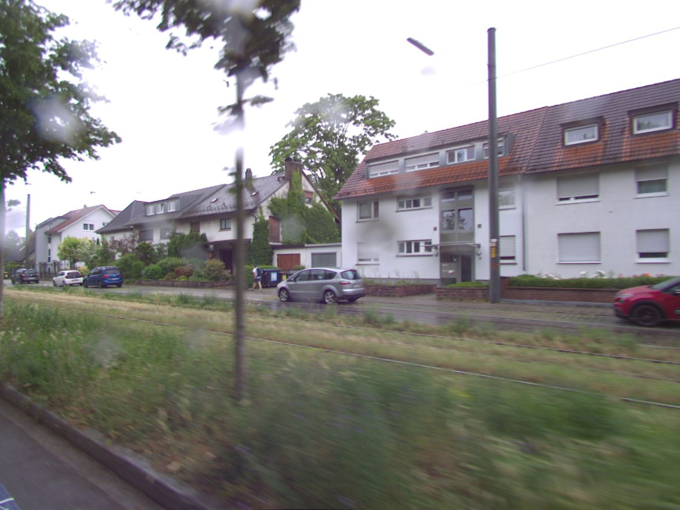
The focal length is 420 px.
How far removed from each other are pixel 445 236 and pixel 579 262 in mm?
6781

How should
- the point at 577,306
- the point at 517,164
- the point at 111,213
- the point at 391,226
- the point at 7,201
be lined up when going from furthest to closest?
the point at 111,213, the point at 391,226, the point at 517,164, the point at 577,306, the point at 7,201

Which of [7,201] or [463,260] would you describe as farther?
[463,260]

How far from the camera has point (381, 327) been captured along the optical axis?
11.6 m

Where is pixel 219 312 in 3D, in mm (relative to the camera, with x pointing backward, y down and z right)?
(-15431, 2058, -4458)

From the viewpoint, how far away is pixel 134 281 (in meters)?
37.3

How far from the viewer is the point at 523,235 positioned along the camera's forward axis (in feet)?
75.1

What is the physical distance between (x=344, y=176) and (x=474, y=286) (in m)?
38.6

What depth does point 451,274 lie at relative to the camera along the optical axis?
25.1m

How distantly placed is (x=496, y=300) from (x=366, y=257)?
11.8 m

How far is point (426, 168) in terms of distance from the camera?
27.4m

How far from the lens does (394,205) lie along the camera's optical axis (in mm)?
27471

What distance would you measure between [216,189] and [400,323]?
39.2 m

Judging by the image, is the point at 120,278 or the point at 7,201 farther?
the point at 120,278

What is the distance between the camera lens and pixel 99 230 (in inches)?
2515

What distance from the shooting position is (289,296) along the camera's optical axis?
794 inches

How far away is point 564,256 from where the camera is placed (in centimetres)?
2183

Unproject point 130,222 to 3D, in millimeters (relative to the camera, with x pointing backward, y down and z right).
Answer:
(-55108, -4323, -28247)

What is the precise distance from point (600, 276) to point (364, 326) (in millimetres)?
12120

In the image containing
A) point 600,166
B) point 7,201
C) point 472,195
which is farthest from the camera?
point 472,195

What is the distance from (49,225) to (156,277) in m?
38.7

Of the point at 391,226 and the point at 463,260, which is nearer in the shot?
the point at 463,260

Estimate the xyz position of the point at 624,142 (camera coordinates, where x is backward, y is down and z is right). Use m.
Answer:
(-20.85, -5.09, 13.20)
